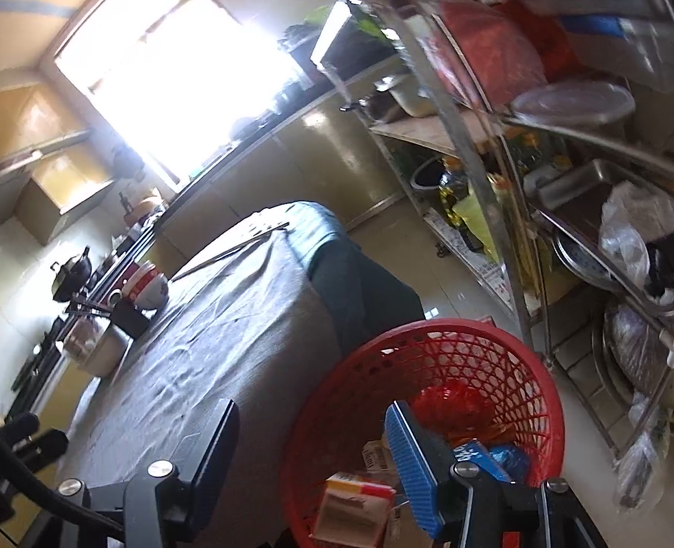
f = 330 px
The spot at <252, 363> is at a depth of 31.0 cm.
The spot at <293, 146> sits 157.1 cm from the camera.
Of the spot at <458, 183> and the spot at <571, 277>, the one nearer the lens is the spot at <571, 277>.
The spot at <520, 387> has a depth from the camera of 23.1 cm.
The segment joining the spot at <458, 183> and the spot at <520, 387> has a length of 62.7 cm.
